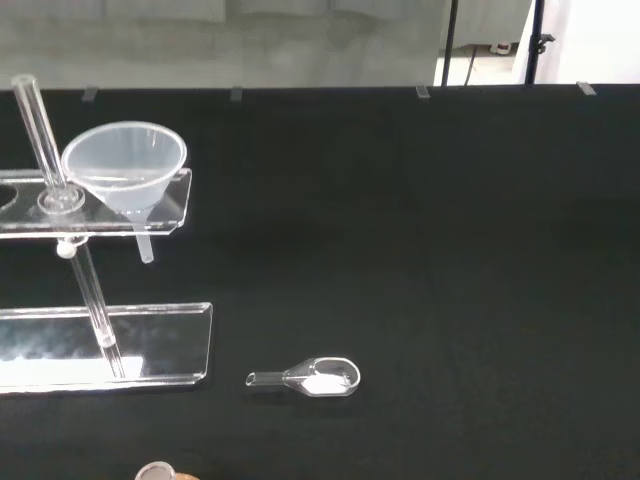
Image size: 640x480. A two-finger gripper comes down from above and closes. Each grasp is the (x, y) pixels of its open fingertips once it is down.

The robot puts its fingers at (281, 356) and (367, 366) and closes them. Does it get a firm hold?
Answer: No

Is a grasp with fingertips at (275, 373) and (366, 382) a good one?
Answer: Yes

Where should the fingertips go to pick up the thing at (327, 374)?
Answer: [[277, 371], [365, 383]]

